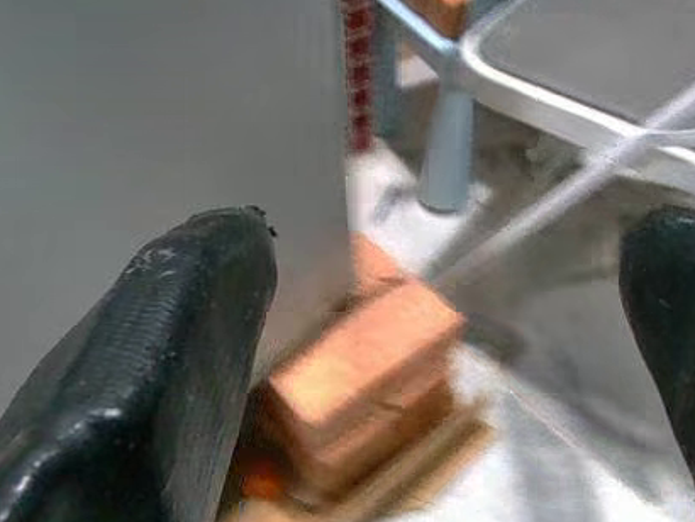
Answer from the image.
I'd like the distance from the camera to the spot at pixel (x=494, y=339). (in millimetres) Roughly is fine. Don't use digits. nine hundred seventy-four millimetres
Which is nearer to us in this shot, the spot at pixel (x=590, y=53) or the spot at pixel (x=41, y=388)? the spot at pixel (x=41, y=388)
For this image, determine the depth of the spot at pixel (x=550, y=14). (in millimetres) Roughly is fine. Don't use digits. seven hundred ninety-seven millimetres
